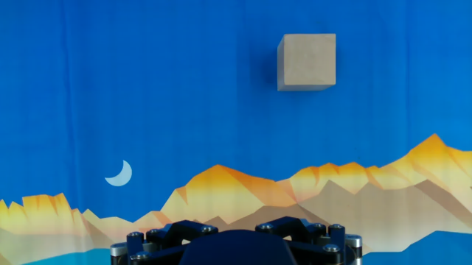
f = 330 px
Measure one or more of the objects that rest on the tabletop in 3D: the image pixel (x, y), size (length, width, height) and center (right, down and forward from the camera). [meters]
beige wooden cube: [306, 62]; [0.064, 0.064, 0.059]; [0.083, -0.083, 0.419] m

